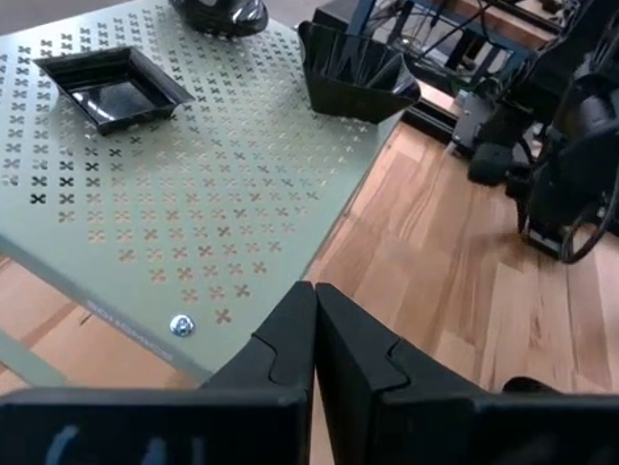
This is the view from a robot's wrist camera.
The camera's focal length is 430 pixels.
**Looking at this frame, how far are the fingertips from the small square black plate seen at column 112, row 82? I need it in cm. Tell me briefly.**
20.4 cm, roughly.

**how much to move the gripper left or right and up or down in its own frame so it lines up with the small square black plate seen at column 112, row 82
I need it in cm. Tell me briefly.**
Go 10.9 cm left and 5.3 cm up.

